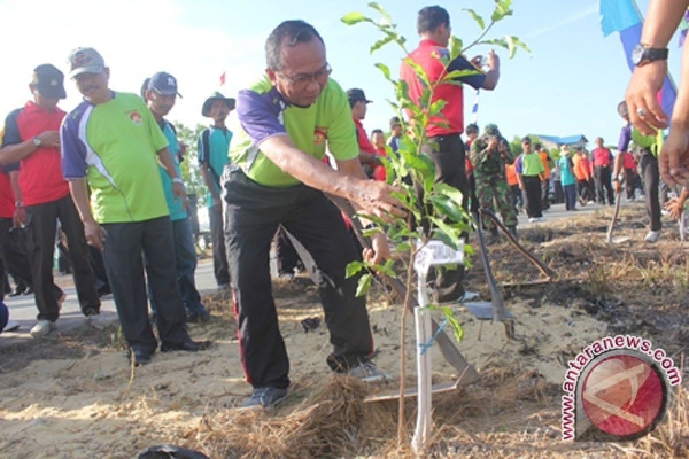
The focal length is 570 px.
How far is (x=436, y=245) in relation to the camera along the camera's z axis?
183 cm

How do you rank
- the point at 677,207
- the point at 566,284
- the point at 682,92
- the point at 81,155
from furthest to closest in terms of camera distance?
the point at 566,284 > the point at 81,155 > the point at 677,207 > the point at 682,92

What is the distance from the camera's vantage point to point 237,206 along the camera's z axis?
277 centimetres

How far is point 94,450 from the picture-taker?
2414 millimetres

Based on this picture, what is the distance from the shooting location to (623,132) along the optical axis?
6.91 metres

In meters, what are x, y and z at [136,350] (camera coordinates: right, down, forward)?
(-1.36, 0.80, 3.72)

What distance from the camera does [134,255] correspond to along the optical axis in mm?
3695

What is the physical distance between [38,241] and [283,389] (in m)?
2.87

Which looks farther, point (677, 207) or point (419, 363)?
point (677, 207)

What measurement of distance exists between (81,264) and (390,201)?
4014 mm

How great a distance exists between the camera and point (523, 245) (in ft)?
23.6

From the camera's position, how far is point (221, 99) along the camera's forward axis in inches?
225

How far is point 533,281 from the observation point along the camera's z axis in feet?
14.4

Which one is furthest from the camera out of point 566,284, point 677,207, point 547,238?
point 547,238

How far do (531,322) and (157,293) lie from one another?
2.48m

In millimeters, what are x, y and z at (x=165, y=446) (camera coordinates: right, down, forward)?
(-652, 790, 2070)

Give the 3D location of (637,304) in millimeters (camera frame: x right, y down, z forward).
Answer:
(2019, 520, 3914)

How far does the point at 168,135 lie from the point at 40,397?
2565 mm

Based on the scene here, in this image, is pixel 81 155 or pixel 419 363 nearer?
pixel 419 363

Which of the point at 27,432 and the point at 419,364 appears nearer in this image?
the point at 419,364

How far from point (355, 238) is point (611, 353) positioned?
13.7ft

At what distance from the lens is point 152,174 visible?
376cm

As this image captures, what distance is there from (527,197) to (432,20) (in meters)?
9.00
